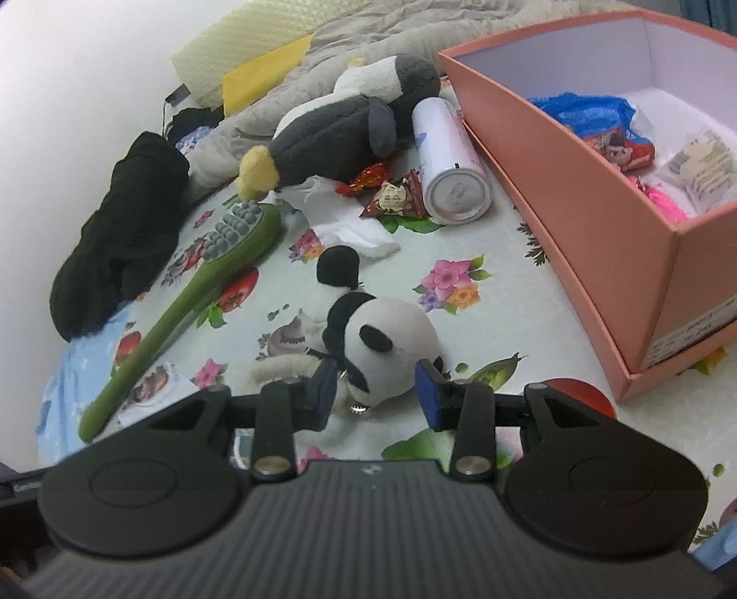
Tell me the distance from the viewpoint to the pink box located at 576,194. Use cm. about 13.0 cm
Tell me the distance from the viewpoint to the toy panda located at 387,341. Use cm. about 17.3 cm
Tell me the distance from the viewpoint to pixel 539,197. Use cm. about 19.3 cm
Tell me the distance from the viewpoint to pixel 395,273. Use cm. about 28.8 cm
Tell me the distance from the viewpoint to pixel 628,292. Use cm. about 10.7 cm
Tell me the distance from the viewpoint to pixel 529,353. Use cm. about 18.8 cm
